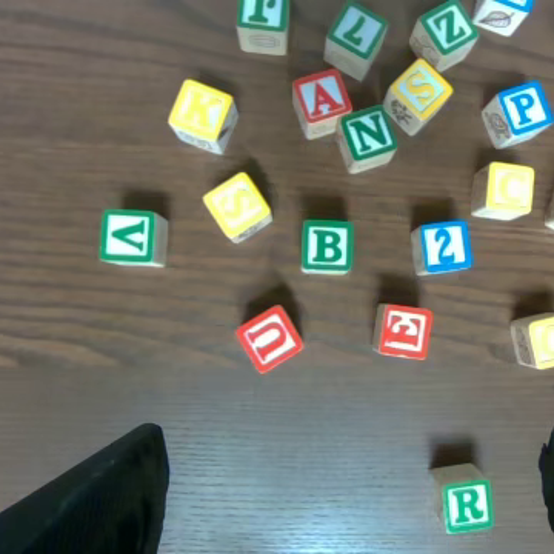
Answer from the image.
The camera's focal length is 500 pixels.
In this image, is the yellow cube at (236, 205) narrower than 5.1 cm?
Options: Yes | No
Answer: Yes
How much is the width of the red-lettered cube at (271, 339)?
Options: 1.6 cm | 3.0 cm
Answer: 3.0 cm
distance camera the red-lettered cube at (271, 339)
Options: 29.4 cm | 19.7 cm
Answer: 29.4 cm
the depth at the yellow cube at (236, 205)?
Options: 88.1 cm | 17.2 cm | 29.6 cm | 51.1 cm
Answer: 29.6 cm
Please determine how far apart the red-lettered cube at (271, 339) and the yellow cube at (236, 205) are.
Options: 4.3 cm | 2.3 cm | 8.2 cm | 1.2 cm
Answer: 8.2 cm
